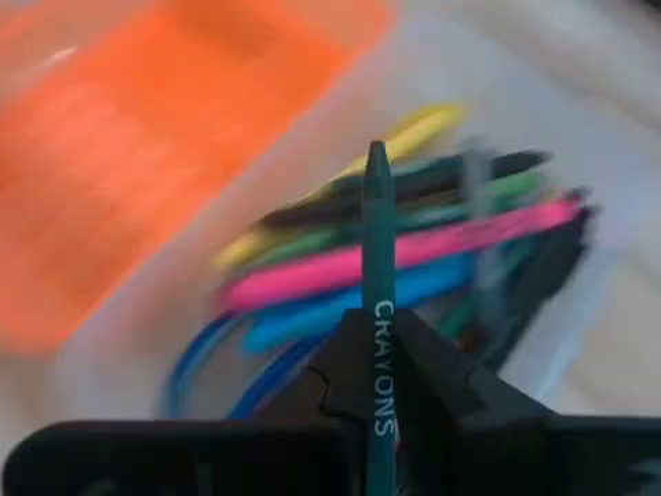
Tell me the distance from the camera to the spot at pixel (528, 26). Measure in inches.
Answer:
Somewhere near 10.7 inches.
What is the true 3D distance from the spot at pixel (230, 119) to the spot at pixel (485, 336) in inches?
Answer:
approx 6.0 inches
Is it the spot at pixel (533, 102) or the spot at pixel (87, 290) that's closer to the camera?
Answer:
The spot at pixel (87, 290).
